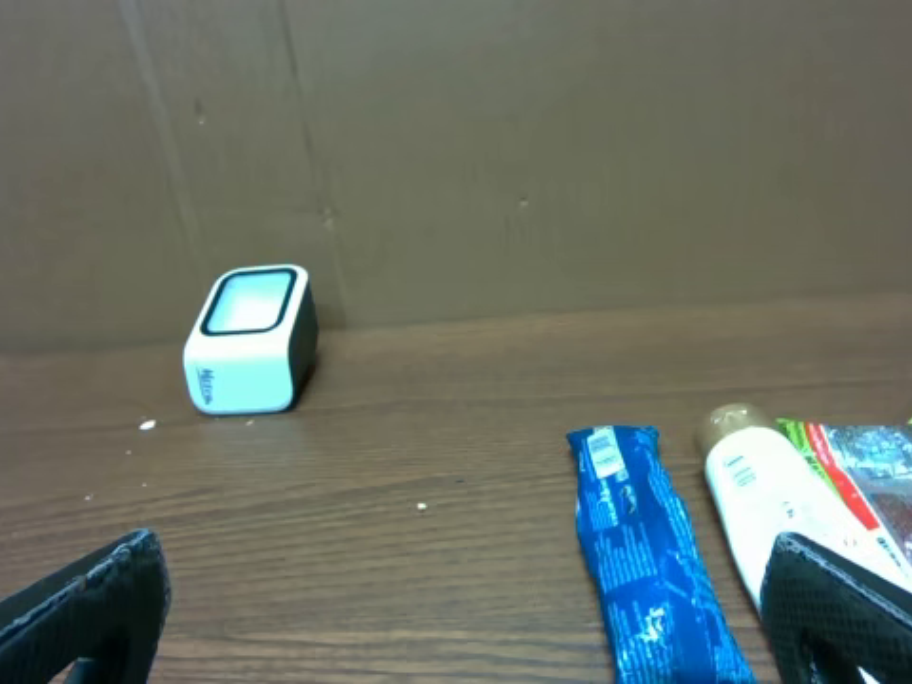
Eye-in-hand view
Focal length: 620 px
In the pointing direction, the distance still to close between the jaws and the blue Oreo pack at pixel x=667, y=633 is 0.107 meters.
Measured against the claw, the blue Oreo pack lies right.
In the gripper's frame, the blue Oreo pack sits relative to its pointing line, up or down, at 0.142 meters down.
